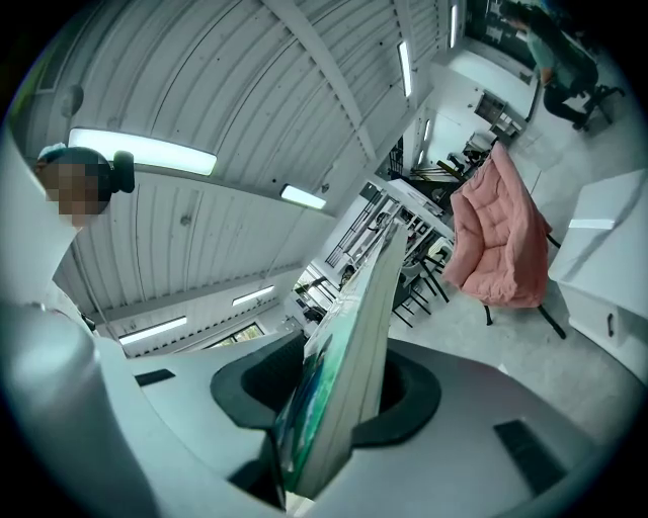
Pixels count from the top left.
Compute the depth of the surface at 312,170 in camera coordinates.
roughly 2.47m
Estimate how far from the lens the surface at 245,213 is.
roughly 2.08m
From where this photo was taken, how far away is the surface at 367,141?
roughly 2.70m
